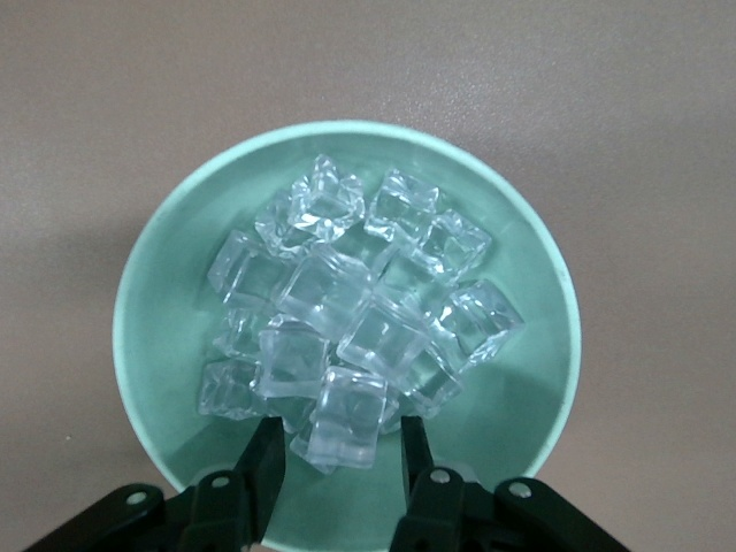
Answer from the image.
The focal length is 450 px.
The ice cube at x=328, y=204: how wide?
About 2.2 cm
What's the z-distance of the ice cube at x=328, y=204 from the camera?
About 13.9 cm
